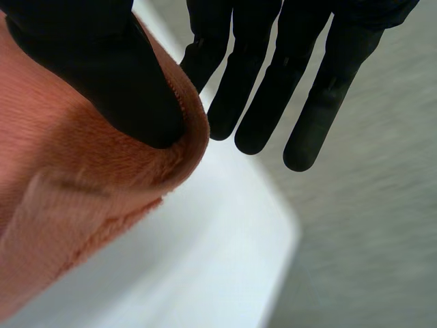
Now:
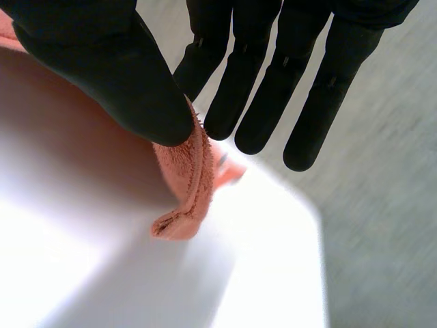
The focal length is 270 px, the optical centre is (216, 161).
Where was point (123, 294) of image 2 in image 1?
[116, 271]
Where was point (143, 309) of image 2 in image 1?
[127, 286]
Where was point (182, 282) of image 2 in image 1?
[162, 270]
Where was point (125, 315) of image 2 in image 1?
[114, 287]
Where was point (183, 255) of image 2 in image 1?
[169, 248]
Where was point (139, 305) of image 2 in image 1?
[126, 282]
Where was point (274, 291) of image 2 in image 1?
[235, 291]
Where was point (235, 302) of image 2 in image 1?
[199, 294]
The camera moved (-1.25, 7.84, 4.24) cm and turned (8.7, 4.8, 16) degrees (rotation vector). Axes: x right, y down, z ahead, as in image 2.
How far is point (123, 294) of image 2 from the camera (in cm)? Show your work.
Same point in image 1: (116, 271)
Lens distortion: small
Without the rotation = (116, 271) rotated by (-8.7, -4.8, -16) degrees = (125, 357)
Disparity in y = 357 - 294 = 63 px
Pixels from centre = 357 - 161 = 196 px
Depth = (focal length * move down - pixels from centre * move ahead) / disparity = (270 * 7.84 - 196 * 4.24) / 63 = (2116.8 - 831.04) / 63 = 1285.76 / 63 = 20.4 cm
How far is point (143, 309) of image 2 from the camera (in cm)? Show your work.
Same point in image 1: (127, 286)
Lens distortion: small
Without the rotation = (127, 286) rotated by (-8.7, -4.8, -16) degrees = (141, 371)
Disparity in y = 371 - 309 = 62 px
Pixels from centre = 371 - 161 = 210 px
Depth = (focal length * move down - pixels from centre * move ahead) / disparity = (270 * 7.84 - 210 * 4.24) / 62 = (2116.8 - 890.4) / 62 = 1226.4 / 62 = 19.8 cm
